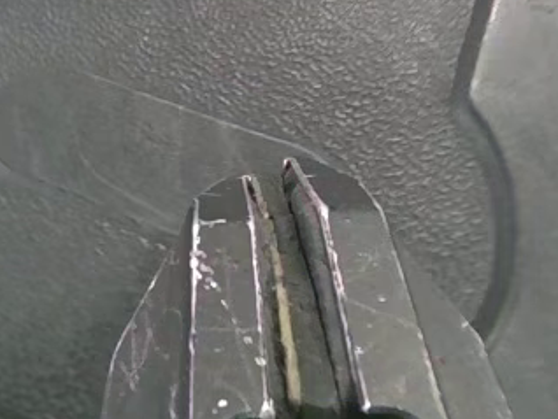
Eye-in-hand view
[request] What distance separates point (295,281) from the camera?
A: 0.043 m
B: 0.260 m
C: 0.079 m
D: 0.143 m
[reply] C
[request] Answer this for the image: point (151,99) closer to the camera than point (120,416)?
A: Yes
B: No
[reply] B
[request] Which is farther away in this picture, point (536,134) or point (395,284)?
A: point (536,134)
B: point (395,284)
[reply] A
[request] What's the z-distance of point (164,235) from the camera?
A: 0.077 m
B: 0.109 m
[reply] B
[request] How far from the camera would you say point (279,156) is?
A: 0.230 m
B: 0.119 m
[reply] B
